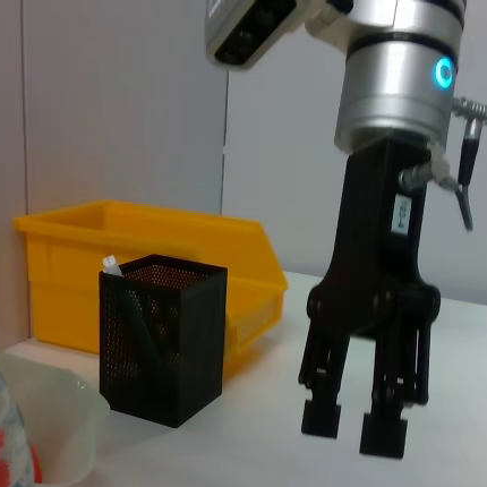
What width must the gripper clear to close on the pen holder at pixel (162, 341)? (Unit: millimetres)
96 millimeters
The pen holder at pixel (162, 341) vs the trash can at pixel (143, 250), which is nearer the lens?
the pen holder
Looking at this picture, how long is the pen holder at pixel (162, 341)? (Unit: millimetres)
135 millimeters
